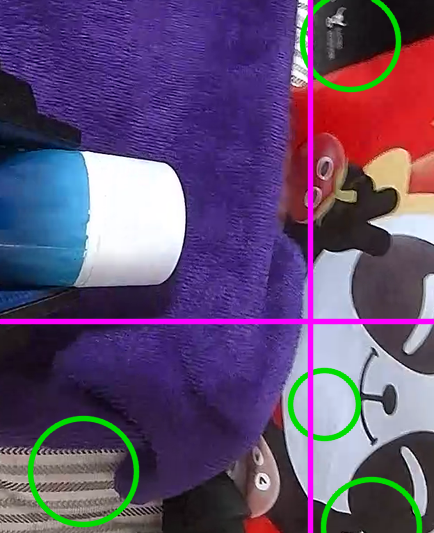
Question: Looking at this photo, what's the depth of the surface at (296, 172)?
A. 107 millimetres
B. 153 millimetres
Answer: B

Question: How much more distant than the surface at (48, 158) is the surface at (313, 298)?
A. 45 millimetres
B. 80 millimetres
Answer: A

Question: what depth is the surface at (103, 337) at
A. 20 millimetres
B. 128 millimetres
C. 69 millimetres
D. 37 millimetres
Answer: B

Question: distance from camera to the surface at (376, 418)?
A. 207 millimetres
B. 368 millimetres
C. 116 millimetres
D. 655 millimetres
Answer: C

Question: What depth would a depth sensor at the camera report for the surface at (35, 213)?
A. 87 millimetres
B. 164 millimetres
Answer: A

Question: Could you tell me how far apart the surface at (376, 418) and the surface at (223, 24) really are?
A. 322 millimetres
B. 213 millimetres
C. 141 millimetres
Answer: C

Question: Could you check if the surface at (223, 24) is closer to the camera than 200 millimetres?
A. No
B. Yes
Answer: B

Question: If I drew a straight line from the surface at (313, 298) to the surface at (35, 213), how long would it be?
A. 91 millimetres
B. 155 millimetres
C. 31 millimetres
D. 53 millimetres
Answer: A

